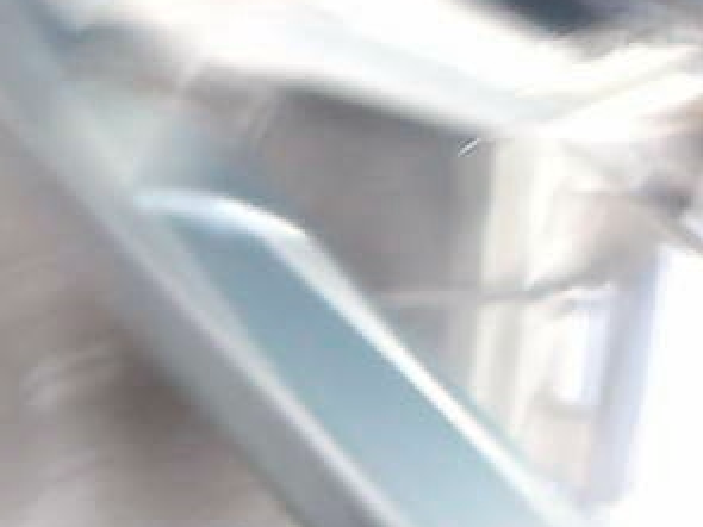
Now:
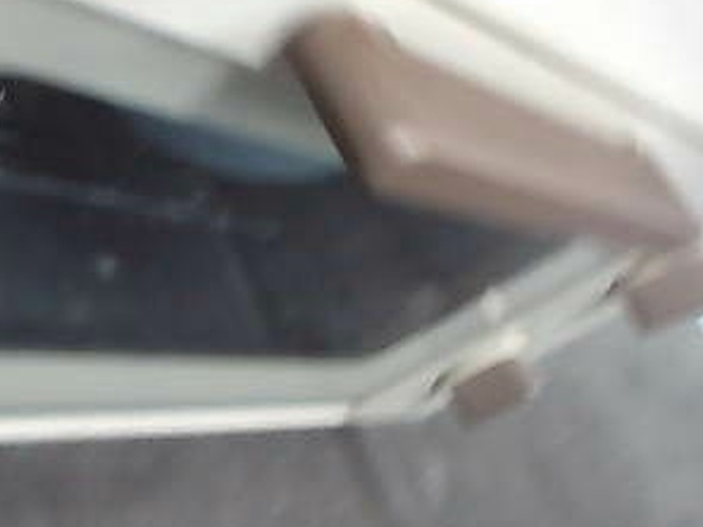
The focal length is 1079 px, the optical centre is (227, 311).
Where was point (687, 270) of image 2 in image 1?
out of view
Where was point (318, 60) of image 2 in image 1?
out of view
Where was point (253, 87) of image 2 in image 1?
out of view
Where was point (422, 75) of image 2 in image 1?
out of view
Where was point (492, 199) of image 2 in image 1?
out of view
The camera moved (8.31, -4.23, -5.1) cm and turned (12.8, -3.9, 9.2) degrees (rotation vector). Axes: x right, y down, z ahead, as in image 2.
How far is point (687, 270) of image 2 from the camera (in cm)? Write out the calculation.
Match in image 1: out of view, so can't triangulate
Depth ≈ 35.3 cm
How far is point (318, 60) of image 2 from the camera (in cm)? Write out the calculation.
Match in image 1: out of view, so can't triangulate
Depth ≈ 15.7 cm
